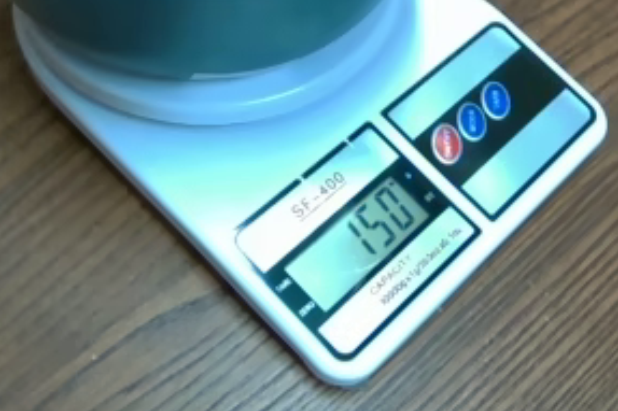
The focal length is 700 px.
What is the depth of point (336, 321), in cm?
22.0
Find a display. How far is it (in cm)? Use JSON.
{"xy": [364, 235], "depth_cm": 23.3}
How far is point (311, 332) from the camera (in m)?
0.22
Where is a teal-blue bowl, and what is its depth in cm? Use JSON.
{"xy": [173, 26], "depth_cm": 18.4}
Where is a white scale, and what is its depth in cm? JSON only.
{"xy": [349, 166], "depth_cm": 24.1}
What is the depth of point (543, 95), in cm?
26.6
